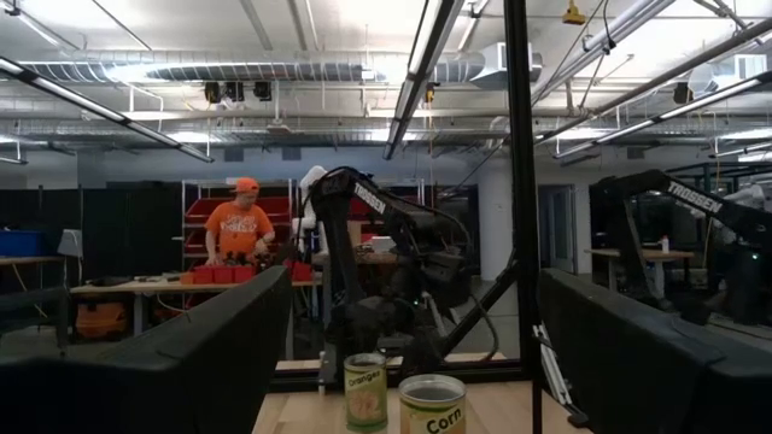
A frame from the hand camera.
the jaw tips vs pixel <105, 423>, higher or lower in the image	higher
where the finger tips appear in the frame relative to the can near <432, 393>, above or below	above
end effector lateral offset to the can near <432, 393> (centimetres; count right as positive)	3.3
